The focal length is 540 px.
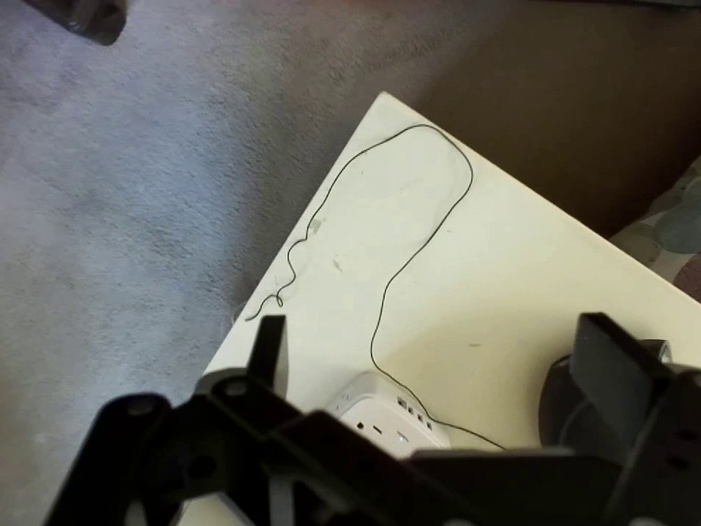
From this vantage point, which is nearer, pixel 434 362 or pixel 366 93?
pixel 434 362

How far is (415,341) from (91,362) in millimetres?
998

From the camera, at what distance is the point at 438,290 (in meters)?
0.43

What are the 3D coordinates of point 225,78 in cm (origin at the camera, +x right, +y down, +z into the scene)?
(-24.9, -36.6, 105.8)

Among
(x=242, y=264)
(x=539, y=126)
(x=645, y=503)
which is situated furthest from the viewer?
(x=242, y=264)

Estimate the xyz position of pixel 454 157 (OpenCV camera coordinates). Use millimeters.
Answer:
(79, -80, 409)

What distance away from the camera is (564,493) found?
87mm

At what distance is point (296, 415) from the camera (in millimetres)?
99

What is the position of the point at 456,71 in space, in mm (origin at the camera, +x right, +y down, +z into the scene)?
(199, -362, 1025)

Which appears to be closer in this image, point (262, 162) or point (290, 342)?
point (290, 342)

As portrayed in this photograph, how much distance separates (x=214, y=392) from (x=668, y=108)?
1.13 meters

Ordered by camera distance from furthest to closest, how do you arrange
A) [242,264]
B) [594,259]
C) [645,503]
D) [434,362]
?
[242,264] → [434,362] → [594,259] → [645,503]

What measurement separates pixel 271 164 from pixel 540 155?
1.727 ft

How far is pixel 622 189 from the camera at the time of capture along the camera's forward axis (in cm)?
104.0

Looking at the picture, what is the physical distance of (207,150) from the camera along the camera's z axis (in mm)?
1087

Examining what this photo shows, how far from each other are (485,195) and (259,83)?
30.05 inches

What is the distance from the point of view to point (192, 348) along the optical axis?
116.9cm

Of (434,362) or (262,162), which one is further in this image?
(262,162)

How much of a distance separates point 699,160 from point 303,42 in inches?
28.19

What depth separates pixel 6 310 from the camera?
1190mm

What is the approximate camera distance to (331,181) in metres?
0.42

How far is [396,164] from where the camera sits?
0.41m

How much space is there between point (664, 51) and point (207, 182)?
89.6cm
